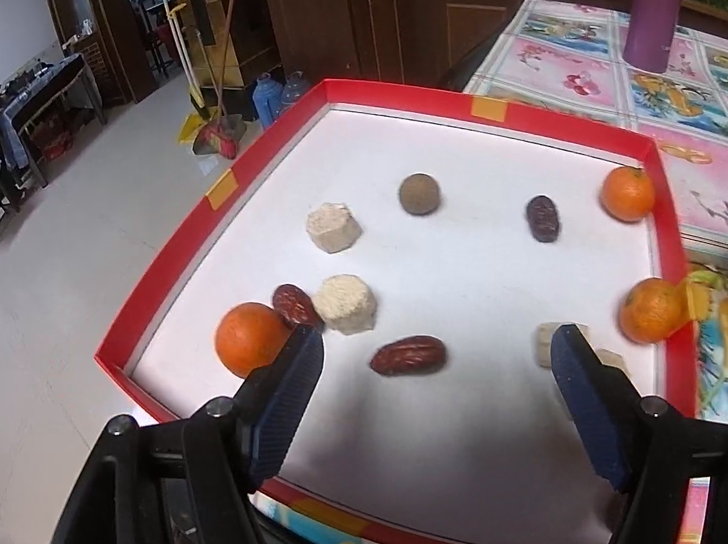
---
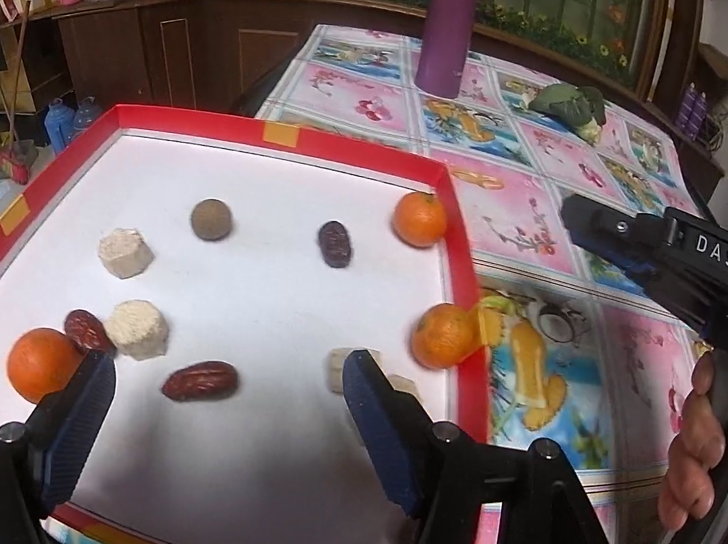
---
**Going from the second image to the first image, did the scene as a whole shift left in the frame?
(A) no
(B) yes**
(A)

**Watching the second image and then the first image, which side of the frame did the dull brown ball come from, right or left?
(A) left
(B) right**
(A)

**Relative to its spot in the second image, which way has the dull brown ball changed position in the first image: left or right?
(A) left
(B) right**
(B)

